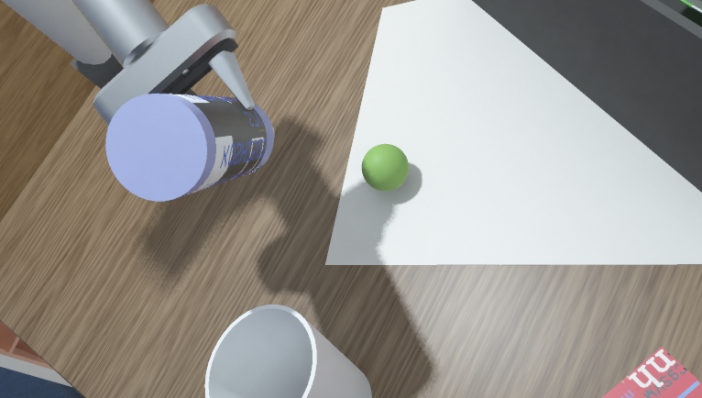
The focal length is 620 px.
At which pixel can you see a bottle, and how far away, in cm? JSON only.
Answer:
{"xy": [185, 143], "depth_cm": 37.1}

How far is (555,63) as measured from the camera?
20.78 inches

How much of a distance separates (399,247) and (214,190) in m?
0.246

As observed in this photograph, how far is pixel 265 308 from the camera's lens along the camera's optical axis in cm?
43.3

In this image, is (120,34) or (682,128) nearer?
(682,128)

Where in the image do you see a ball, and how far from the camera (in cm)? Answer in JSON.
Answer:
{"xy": [385, 167], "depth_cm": 53.2}

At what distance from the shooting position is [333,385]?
414 mm

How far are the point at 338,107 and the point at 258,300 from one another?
0.704ft

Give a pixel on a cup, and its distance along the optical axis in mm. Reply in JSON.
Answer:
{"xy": [279, 373], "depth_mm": 481}

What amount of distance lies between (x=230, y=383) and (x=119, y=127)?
7.63 inches

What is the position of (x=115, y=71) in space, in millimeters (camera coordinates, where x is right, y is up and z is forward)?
(-252, 136, 673)

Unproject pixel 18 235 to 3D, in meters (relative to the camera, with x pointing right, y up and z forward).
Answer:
(-0.438, -0.048, 0.826)

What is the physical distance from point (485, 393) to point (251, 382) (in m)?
0.170

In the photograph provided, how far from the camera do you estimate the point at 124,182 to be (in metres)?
0.381

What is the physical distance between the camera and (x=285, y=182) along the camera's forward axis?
0.636 metres

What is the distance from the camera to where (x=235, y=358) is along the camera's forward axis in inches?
17.69

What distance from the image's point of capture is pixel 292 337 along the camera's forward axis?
1.530ft

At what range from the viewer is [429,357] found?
47.3cm

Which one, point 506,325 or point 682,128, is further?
point 506,325
